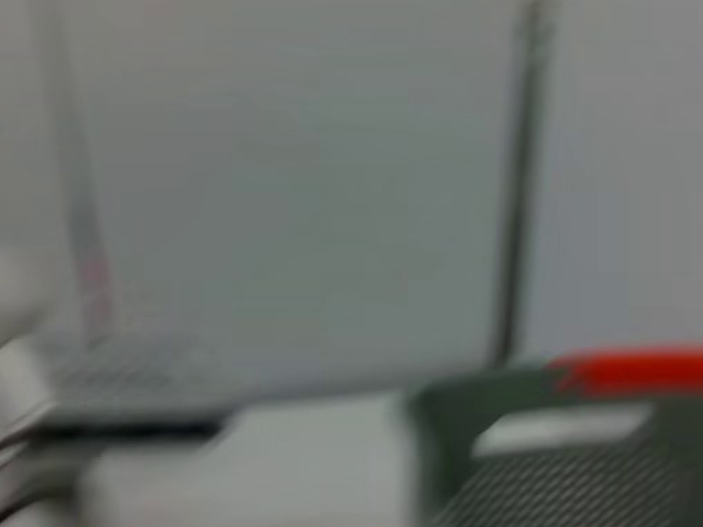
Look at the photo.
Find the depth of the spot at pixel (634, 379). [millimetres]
Roughly 521 mm from the viewpoint.
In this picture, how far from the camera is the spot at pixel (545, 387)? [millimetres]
The camera is 504 mm from the spot at pixel (545, 387).
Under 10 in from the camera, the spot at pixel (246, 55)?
Nope
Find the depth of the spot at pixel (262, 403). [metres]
Somewhere near 0.765 m.
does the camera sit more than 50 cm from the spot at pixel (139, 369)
Yep
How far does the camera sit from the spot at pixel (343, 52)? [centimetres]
That's 68.7 cm.
